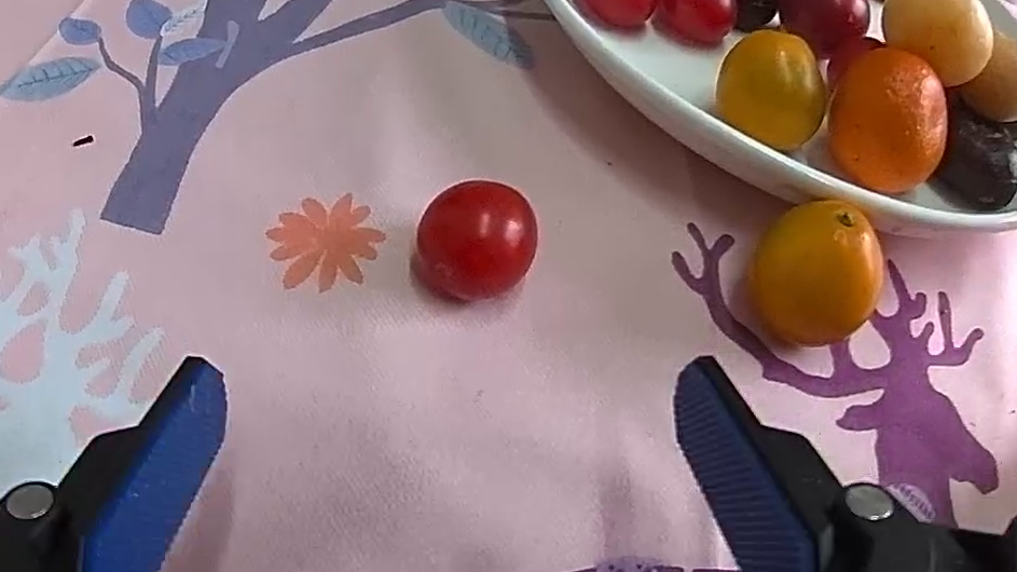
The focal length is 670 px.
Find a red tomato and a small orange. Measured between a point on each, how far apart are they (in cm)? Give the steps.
Red tomato: pixel (479, 226), depth: about 15.9 cm
Small orange: pixel (814, 280), depth: about 14.4 cm
Offset in the image plane: about 8.3 cm
Depth offset = 15.9 - 14.4 = 1.5 cm
Total distance = sqrt(offset in the image plane^2 + depth offset^2) = sqrt(8.3^2 + 1.5^2) = 8.4 cm
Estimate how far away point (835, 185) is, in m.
0.155
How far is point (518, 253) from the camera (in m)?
0.162
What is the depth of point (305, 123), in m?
0.215
